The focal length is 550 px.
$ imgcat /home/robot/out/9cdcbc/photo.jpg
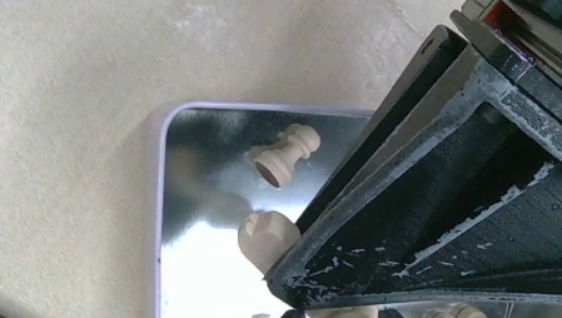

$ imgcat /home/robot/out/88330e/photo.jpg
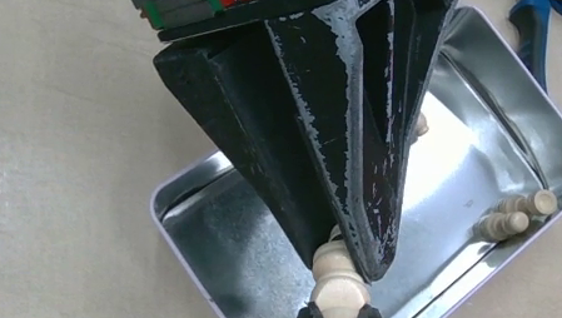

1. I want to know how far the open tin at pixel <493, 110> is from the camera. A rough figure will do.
Approximately 30 centimeters.
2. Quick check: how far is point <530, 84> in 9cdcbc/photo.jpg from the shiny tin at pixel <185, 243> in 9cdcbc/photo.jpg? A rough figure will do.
Approximately 16 centimeters.
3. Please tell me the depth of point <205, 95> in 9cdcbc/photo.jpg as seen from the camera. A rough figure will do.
Approximately 22 centimeters.
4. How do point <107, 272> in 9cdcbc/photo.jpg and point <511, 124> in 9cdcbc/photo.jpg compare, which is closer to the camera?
Point <511, 124> in 9cdcbc/photo.jpg.
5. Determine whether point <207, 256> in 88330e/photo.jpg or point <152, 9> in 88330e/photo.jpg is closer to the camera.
Point <152, 9> in 88330e/photo.jpg.
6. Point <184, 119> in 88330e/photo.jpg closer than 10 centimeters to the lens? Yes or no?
No.
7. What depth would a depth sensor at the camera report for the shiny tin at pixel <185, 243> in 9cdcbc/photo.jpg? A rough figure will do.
Approximately 23 centimeters.
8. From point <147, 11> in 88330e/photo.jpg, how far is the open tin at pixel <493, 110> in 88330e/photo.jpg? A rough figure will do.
Approximately 22 centimeters.
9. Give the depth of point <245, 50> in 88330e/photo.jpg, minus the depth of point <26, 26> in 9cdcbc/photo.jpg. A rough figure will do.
-6 centimeters.
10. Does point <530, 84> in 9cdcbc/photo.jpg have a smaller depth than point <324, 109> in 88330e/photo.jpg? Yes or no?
Yes.
